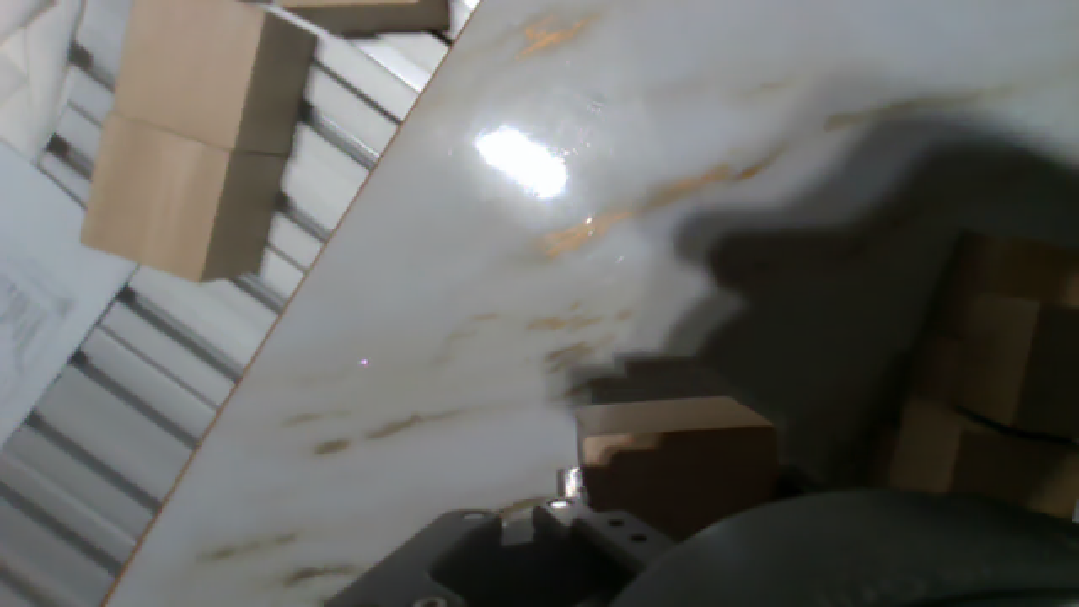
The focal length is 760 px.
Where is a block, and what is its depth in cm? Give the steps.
Location: (181, 193)
Endpoints: (163, 270), (196, 143)
Apparent size = √((196 - 163)² + (270 - 143)²) = 131 px
True size ≈ 5.9 cm
Depth = focal length × true size / apparent size = 760 × 5.9 / 131 = 34.2 cm
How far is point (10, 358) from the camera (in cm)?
41.4
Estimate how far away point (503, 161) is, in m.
0.378
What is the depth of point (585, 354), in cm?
39.0
